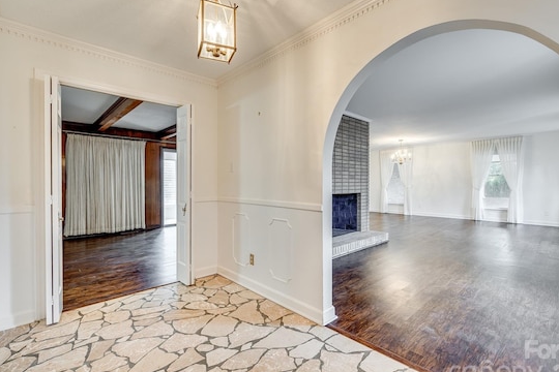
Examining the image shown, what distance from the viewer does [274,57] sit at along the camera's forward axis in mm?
2907

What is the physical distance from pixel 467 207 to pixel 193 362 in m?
9.46

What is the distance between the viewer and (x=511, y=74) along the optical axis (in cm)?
331

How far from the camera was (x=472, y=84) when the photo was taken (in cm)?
365

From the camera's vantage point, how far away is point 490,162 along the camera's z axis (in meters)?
7.98

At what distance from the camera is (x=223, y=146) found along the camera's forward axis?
373 cm

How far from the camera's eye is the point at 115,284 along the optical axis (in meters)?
3.60

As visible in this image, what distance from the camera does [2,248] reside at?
262cm

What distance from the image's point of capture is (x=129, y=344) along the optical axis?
228 centimetres

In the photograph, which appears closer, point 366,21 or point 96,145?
point 366,21

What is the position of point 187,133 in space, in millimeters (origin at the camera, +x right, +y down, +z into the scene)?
(-1109, -647, 3481)

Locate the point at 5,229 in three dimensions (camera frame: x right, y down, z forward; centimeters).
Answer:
(-238, 38, 263)

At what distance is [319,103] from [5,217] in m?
2.94

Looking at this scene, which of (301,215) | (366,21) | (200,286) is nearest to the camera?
(366,21)

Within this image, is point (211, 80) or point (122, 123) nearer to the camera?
point (211, 80)

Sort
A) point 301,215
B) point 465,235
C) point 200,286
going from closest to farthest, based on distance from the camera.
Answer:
point 301,215
point 200,286
point 465,235

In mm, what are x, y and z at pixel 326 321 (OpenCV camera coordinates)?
(429, 1207, 2458)

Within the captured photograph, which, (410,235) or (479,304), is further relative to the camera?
(410,235)

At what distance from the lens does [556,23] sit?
1.29m

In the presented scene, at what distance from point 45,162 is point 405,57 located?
3.69 metres

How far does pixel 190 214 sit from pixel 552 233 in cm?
817

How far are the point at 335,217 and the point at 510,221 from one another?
580 cm

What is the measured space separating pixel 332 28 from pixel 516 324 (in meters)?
3.08
